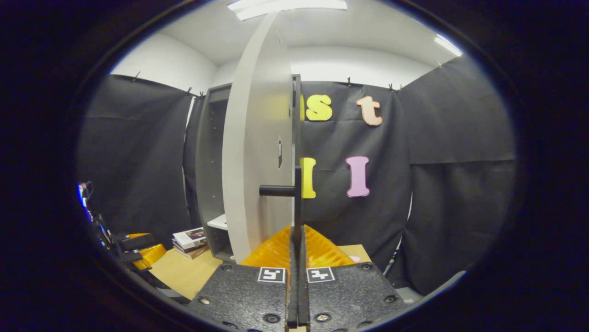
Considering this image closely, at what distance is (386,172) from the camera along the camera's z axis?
0.90m

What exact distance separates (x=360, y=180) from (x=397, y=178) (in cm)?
30.0

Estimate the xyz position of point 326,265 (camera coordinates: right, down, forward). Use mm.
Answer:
(19, 69, 74)

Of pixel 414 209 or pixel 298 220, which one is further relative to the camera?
pixel 414 209

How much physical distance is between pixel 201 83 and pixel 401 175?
2050mm

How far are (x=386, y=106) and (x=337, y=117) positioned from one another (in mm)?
433

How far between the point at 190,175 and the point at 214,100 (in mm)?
796

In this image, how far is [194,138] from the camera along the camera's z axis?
97.5 centimetres

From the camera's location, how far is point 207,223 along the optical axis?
486 mm

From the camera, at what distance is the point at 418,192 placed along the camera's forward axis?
0.76 m

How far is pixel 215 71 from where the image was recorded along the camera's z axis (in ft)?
3.87

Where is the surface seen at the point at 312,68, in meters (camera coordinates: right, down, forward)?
(0.145, -1.005, 1.015)

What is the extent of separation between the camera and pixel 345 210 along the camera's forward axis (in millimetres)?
962

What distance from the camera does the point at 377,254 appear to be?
0.92m

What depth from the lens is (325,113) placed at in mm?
980

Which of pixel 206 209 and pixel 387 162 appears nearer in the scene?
pixel 206 209

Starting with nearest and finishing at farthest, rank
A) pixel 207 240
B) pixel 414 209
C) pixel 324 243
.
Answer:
1. pixel 324 243
2. pixel 207 240
3. pixel 414 209

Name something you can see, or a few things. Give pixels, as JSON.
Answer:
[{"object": "cabinet door", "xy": [255, 161]}]
